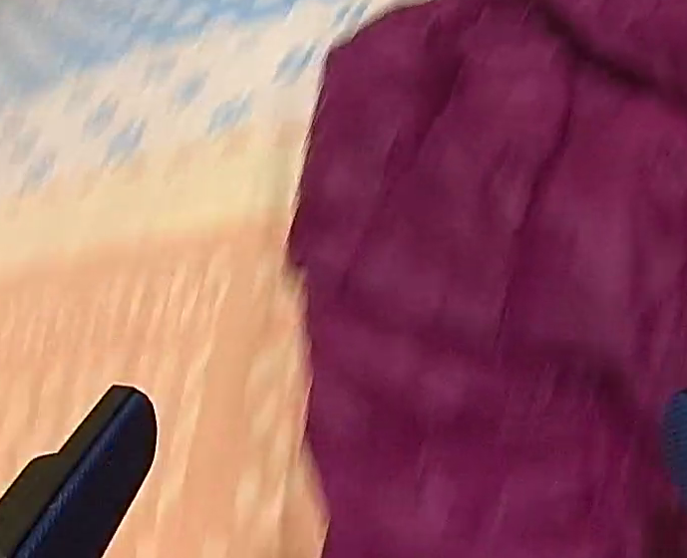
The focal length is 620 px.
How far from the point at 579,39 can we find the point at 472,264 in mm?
130

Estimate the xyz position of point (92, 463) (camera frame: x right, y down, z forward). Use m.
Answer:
(-0.039, 0.029, 0.086)

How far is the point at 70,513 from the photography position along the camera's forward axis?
7.8 cm

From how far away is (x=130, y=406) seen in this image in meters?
0.102

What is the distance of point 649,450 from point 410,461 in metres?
0.065

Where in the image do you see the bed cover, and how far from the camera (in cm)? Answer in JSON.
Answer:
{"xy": [0, 324], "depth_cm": 28.8}

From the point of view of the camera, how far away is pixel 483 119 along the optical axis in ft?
0.746

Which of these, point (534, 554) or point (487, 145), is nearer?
point (534, 554)

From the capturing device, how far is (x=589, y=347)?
16.6 centimetres

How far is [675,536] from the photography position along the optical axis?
0.414 feet

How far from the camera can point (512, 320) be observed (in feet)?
0.586

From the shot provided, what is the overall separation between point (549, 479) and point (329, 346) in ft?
0.262

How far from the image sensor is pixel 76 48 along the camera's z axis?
52.6 centimetres

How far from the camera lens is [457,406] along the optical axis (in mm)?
169

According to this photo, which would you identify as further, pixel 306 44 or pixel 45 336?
pixel 306 44

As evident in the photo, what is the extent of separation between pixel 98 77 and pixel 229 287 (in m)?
0.296

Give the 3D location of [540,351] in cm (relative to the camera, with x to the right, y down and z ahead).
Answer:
(5.7, 2.2, 17.1)

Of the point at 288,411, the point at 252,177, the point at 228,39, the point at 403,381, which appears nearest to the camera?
the point at 403,381
